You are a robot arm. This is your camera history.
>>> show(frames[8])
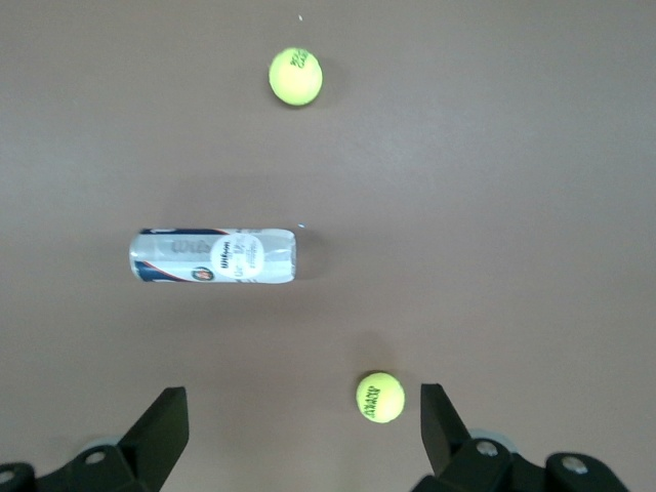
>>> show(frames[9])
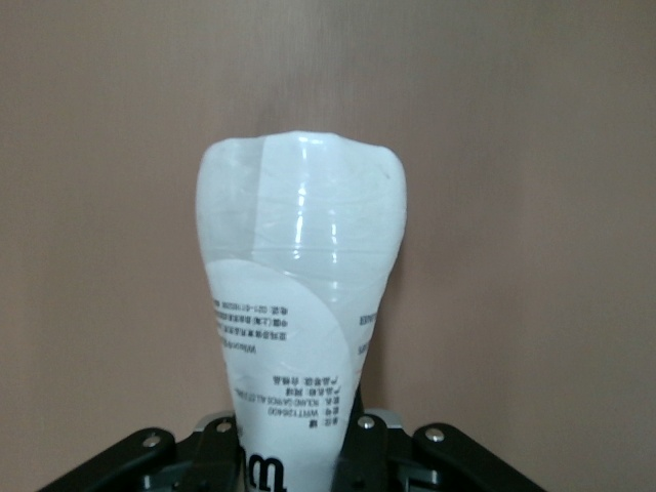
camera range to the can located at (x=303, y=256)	106 mm
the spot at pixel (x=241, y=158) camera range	111 mm
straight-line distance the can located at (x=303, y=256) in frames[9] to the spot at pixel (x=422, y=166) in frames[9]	103 mm
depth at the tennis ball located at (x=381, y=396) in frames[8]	553 mm
